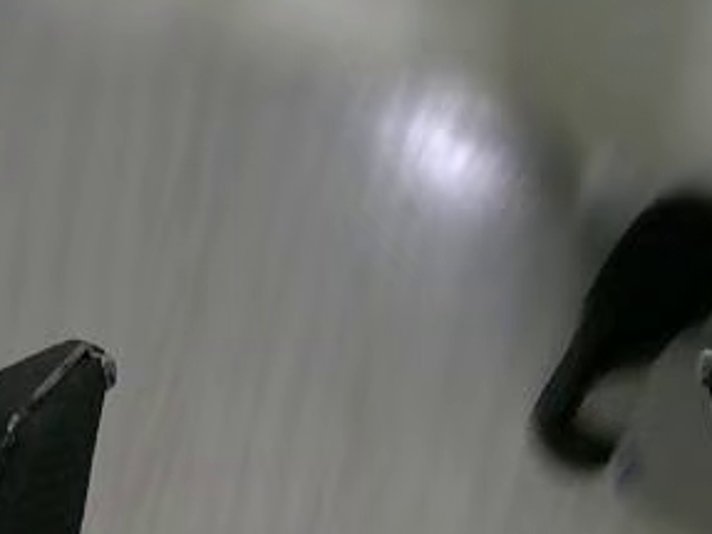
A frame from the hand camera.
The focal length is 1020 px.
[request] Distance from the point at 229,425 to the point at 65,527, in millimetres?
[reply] Approximately 497 millimetres
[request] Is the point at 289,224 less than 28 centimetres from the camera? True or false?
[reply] False
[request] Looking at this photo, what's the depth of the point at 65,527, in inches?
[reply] Approximately 3.9 inches
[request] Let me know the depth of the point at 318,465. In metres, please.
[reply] Approximately 0.590 metres
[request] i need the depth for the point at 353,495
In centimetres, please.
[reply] Approximately 59.1 centimetres
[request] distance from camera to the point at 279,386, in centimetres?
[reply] Approximately 58.4 centimetres
